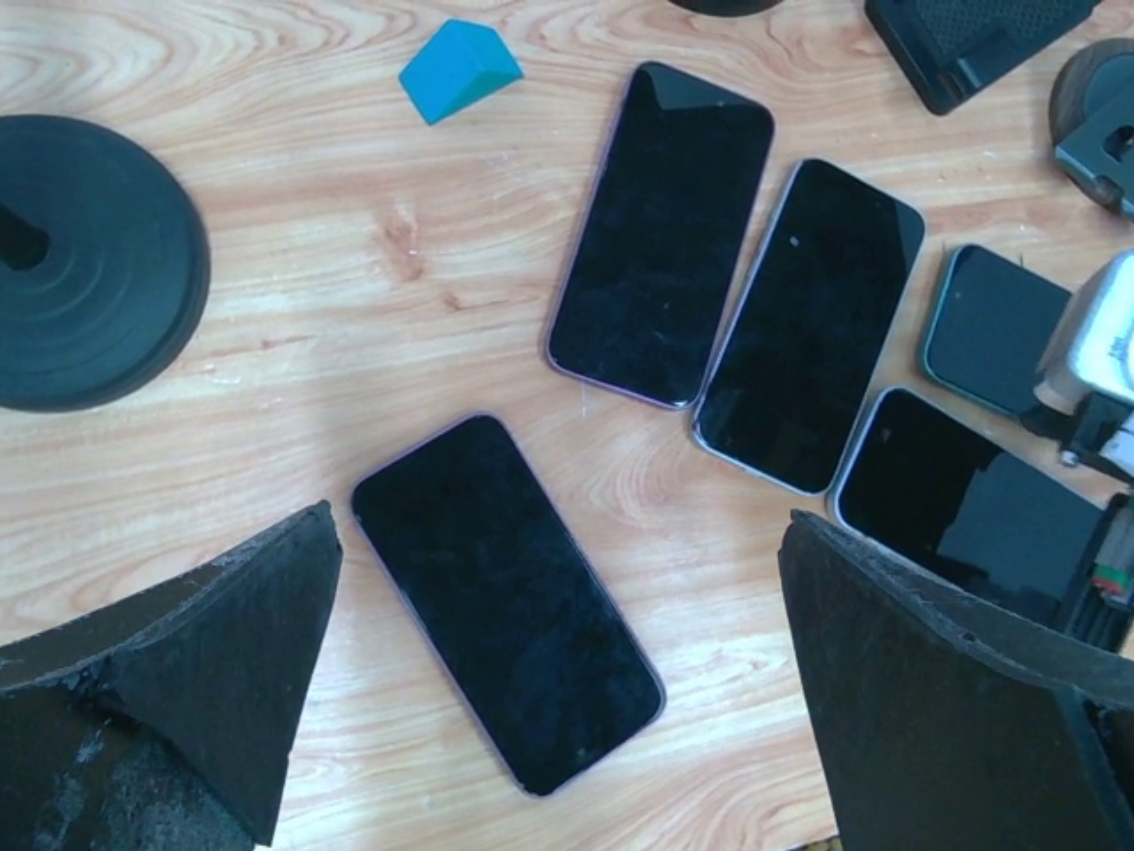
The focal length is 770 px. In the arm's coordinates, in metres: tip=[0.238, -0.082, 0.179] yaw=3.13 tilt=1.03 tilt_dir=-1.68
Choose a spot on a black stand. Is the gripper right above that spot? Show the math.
Black stand: pixel (38, 309)
Going straight down, the gripper lands at: (490, 526)
Error right in the picture ≈ -0.167 m
Error up in the picture ≈ 0.075 m
Picture right, in the arm's axes = (cos(yaw), sin(yaw)) = (cos(3.13), sin(3.13)) = (-1.000, 0.012)
Picture up, in the arm's axes = (-sin(yaw), cos(yaw)) = (-0.012, -1.000)
Move = error right × picture right + error up × picture up = -0.167 × (-1.000, 0.012) + 0.075 × (-0.012, -1.000) = (0.166, -0.077) m
Goal = tip + move = (0.238, -0.082) + (0.166, -0.077) = (0.404, -0.159) m
Distance to move = √(0.166² + (-0.077)²) = 0.183 m
Lined up (within 0.02 m)? 0.183 ≥ 0.02, so no
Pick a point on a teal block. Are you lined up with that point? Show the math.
Teal block: pixel (461, 70)
Going straight down, the gripper lands at: (490, 526)
Error right in the picture ≈ -0.018 m
Error up in the picture ≈ 0.185 m
Picture right, in the arm's axes = (cos(yaw), sin(yaw)) = (cos(3.13), sin(3.13)) = (-1.000, 0.012)
Picture up, in the arm's axes = (-sin(yaw), cos(yaw)) = (-0.012, -1.000)
Move = error right × picture right + error up × picture up = -0.018 × (-1.000, 0.012) + 0.185 × (-0.012, -1.000) = (0.016, -0.185) m
Goal = tip + move = (0.238, -0.082) + (0.016, -0.185) = (0.254, -0.267) m
Distance to move = √(0.016² + (-0.185)²) = 0.186 m
Lined up (within 0.02 m)? 0.186 ≥ 0.02, so no
